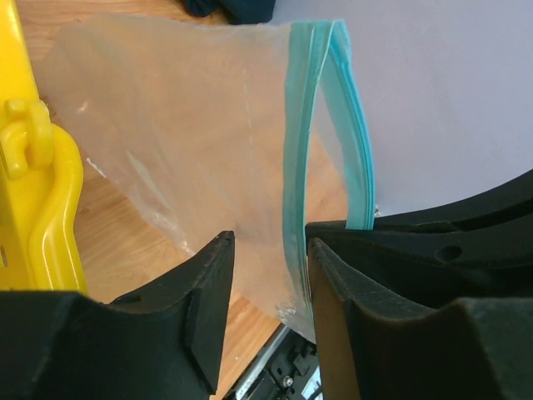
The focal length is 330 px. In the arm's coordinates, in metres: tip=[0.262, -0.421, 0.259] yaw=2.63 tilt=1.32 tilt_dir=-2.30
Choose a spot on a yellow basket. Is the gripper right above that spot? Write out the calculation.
Yellow basket: pixel (42, 170)
Going straight down, the gripper lands at: (110, 284)
Error right in the image: about -0.090 m
Error up in the image: about 0.008 m
Image right, in the arm's axes = (cos(yaw), sin(yaw)) = (cos(2.63), sin(2.63)) = (-0.872, 0.490)
Image up, in the arm's axes = (-sin(yaw), cos(yaw)) = (-0.490, -0.872)
Move = error right * image right + error up * image up = -0.090 * (-0.872, 0.490) + 0.008 * (-0.490, -0.872) = (0.075, -0.051) m
Target = tip + move = (0.262, -0.421) + (0.075, -0.051) = (0.337, -0.472) m
Distance to move = sqrt(0.075^2 + (-0.051)^2) = 0.091 m
Lined up (within 0.02 m)? 0.091 >= 0.02, so no
